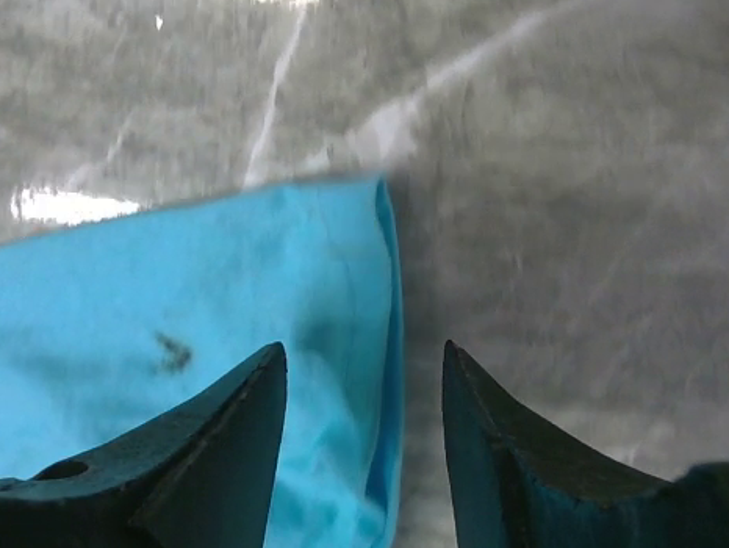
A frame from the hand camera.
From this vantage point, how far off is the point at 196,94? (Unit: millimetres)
140
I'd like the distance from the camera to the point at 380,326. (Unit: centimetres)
15.0
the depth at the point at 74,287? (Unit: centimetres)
16.3
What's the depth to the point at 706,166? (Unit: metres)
0.130
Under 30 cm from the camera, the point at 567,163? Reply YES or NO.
YES
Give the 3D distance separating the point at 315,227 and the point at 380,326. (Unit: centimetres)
2.9
